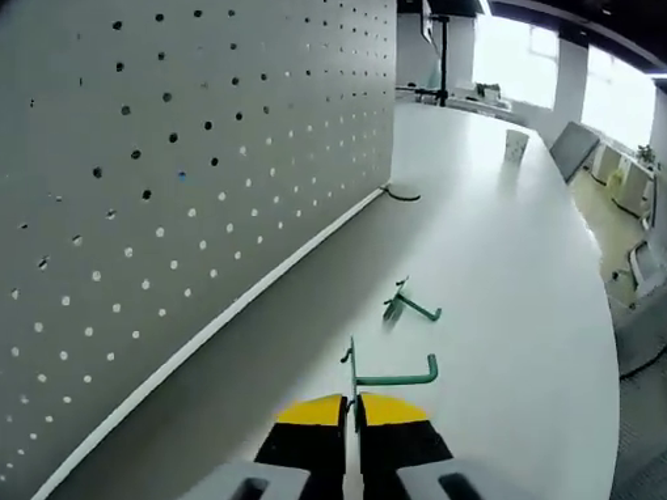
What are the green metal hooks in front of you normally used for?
They are normally fitted into a pegboard to hang tools or other items.

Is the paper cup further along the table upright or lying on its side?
The cup is standing upright.

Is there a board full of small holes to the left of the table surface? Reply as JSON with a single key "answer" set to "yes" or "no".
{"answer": "yes"}

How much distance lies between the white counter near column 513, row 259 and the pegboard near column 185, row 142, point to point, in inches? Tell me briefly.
Just about 13.1 in.

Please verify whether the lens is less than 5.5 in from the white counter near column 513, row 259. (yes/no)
No.

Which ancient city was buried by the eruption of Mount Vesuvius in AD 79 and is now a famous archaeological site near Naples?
Pompeii

